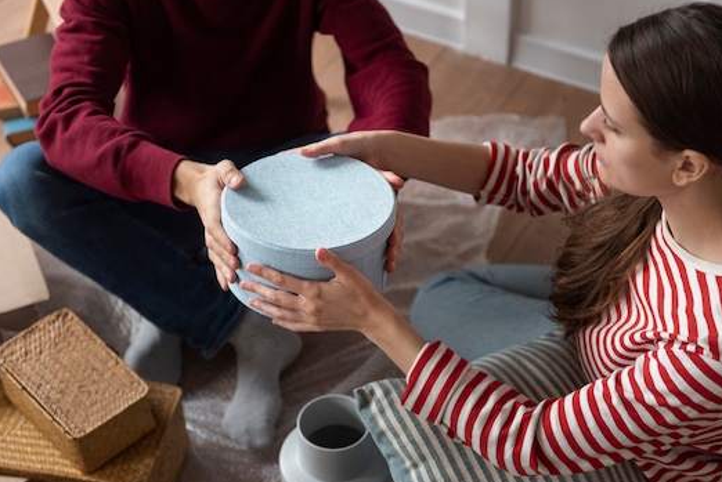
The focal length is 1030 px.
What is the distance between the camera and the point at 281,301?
1.19m

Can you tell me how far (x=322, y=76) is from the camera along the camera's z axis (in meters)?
2.42

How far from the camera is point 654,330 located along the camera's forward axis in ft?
3.74

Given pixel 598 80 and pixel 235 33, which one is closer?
pixel 235 33

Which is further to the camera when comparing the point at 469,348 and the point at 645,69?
the point at 469,348

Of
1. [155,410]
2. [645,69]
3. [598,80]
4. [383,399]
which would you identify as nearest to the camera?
[645,69]

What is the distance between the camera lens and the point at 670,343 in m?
1.12

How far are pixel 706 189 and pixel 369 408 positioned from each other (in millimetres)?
508

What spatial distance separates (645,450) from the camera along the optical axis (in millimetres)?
1183

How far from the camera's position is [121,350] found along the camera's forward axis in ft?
6.00

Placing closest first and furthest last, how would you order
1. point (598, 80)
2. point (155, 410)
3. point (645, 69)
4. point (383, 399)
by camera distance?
point (645, 69) → point (383, 399) → point (155, 410) → point (598, 80)

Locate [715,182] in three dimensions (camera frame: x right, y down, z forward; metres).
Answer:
(0.37, -0.06, 1.08)

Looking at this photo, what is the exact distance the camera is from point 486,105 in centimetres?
232

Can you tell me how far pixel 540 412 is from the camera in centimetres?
117

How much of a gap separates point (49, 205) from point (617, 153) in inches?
35.9

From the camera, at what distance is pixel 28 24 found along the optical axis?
242cm

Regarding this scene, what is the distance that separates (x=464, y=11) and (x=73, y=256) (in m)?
1.17

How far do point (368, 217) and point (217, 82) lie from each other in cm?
56

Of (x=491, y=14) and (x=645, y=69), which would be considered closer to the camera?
(x=645, y=69)

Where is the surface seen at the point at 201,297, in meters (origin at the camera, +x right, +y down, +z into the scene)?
(-0.26, 0.09, 1.71)

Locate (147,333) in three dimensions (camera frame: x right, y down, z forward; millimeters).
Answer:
(-365, 158, 1776)

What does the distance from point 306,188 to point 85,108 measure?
385 millimetres

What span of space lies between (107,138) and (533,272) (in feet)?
2.47
